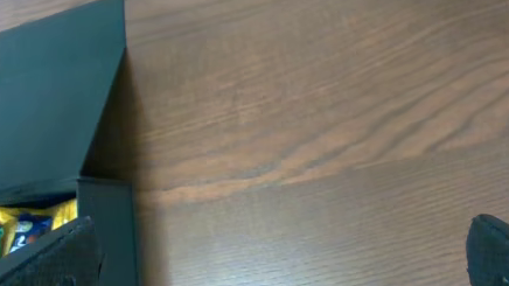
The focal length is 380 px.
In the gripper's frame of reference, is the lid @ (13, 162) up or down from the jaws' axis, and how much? Down 0.136m.
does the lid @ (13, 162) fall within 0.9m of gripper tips Yes.
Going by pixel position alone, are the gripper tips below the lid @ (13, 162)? Yes.
